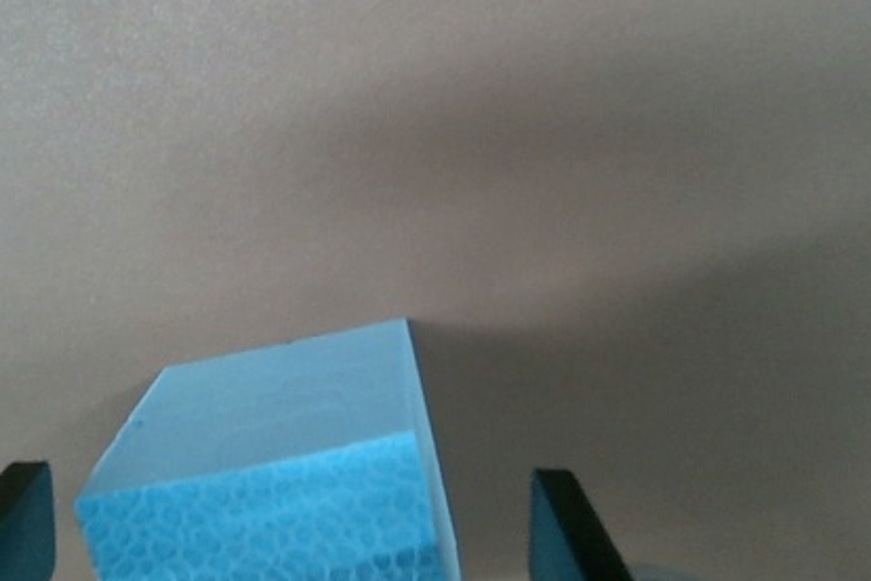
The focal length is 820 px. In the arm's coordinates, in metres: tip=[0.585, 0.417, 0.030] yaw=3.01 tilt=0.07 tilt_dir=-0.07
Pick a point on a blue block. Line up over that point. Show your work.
Blue block: pixel (285, 544)
Going straight down, the gripper lands at: (298, 485)
Offset right in the picture: about 0.000 m
Offset up in the picture: about 0.004 m
Picture right, in the arm's axes = (cos(yaw), sin(yaw)) = (cos(3.01), sin(3.01)) = (-0.991, 0.131)
Picture up, in the arm's axes = (-sin(yaw), cos(yaw)) = (-0.131, -0.991)
Move = offset right * picture right + offset up * picture up = 0.000 * (-0.991, 0.131) + 0.004 * (-0.131, -0.991) = (-0.001, -0.004) m
Goal = tip + move = (0.585, 0.417) + (-0.001, -0.004) = (0.584, 0.413) m
Length of the move = sqrt((-0.001)^2 + (-0.004)^2) = 0.004 m
Lined up before moving (within 0.02 m)? 0.004 < 0.02, so yes
